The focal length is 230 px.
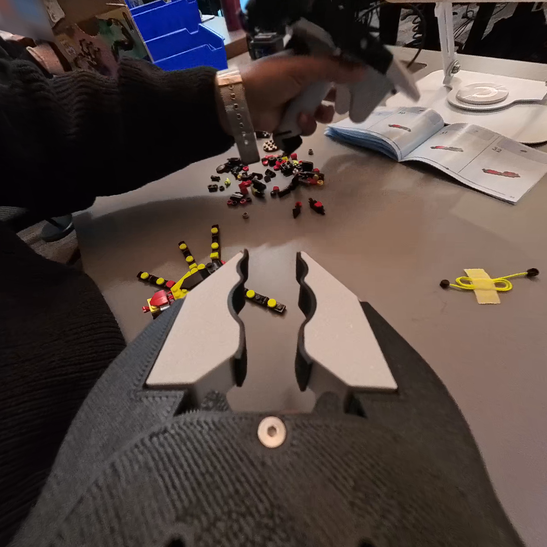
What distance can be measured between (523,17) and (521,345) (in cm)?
209.5

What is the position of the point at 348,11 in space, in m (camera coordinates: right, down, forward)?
(0.062, -0.217, 0.190)

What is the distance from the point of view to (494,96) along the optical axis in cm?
32.9

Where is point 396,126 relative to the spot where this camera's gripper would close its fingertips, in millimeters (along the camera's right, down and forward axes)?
(173, -192, 171)

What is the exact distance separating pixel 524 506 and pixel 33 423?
0.293 meters

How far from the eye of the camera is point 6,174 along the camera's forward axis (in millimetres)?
240

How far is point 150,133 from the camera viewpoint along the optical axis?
0.247 m

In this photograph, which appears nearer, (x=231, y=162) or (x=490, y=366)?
(x=490, y=366)

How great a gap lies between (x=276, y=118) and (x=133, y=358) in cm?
28.1

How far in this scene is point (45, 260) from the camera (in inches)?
9.76

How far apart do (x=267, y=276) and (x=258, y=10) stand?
23.7cm

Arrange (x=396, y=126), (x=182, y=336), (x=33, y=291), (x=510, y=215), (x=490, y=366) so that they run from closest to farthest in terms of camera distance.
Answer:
(x=182, y=336) < (x=490, y=366) < (x=33, y=291) < (x=510, y=215) < (x=396, y=126)

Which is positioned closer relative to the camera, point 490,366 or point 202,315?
point 202,315

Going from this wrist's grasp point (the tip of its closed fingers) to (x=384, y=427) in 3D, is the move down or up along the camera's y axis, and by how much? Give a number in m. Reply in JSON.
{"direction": "down", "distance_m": 0.049}

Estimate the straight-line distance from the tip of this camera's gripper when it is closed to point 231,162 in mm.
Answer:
274

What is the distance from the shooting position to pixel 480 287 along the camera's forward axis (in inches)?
7.61

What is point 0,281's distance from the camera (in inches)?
7.46

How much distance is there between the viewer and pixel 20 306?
18.6 centimetres

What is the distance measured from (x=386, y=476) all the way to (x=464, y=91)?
0.516 meters

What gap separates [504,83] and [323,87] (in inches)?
13.60

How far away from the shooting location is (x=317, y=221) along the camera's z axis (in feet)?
0.889

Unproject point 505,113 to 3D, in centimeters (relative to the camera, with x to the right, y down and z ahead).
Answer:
(31.9, -22.0, 31.6)

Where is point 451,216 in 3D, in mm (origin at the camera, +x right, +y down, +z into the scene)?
(188, -60, 242)

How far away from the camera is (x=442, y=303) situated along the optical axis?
19.5 centimetres

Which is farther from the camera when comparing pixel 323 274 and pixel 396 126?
pixel 396 126

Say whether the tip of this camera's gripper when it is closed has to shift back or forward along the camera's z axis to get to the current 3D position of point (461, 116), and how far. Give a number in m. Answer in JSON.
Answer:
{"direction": "forward", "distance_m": 0.179}

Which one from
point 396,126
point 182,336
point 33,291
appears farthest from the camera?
point 396,126
